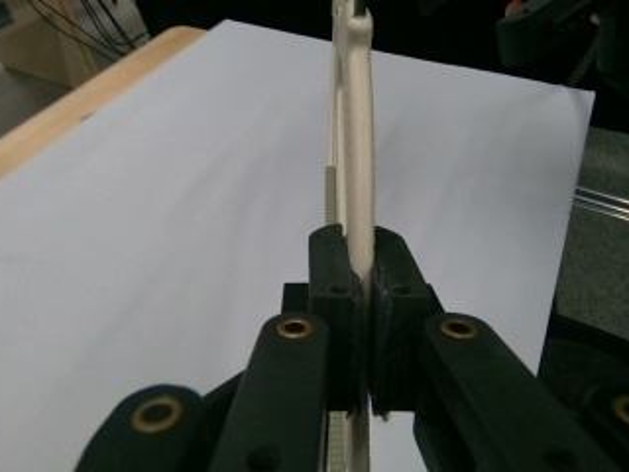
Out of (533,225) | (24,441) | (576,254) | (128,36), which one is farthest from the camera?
(128,36)

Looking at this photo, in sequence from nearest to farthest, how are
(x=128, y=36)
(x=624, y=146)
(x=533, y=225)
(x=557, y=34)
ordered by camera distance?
1. (x=557, y=34)
2. (x=533, y=225)
3. (x=624, y=146)
4. (x=128, y=36)

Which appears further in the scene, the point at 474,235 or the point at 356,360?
the point at 474,235

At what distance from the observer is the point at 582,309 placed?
1034 mm

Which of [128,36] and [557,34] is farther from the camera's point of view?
[128,36]

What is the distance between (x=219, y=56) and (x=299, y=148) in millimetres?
223

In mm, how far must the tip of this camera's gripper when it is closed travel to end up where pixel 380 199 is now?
273

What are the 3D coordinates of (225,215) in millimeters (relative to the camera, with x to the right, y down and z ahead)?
(-78, -18, 373)

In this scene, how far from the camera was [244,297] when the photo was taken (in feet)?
1.043

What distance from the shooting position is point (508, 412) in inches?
2.13

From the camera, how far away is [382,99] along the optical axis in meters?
0.479

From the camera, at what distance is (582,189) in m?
1.296

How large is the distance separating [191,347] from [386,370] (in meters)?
0.240

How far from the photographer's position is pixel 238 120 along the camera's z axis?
18.24 inches

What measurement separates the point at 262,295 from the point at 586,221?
1217 millimetres

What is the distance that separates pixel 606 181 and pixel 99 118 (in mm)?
1415

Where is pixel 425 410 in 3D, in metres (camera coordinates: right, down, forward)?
(0.020, 0.031, 0.076)

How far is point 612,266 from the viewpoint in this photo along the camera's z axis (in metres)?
1.113

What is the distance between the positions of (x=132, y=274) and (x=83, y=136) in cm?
20.9

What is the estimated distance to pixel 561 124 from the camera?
44.0 centimetres

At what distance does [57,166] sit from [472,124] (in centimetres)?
42.6

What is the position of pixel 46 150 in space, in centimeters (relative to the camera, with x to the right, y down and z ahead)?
(-28.1, -9.0, 44.0)

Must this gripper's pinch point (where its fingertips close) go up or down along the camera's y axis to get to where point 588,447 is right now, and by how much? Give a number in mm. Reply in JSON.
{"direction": "down", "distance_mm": 17}

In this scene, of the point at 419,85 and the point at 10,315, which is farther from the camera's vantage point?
the point at 419,85

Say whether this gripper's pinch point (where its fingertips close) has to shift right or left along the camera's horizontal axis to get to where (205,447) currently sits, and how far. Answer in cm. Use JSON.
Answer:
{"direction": "left", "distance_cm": 2.3}

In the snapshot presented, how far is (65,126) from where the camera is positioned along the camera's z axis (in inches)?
19.70

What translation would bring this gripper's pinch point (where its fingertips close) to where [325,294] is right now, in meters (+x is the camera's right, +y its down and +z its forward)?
(-0.006, 0.003, -0.035)
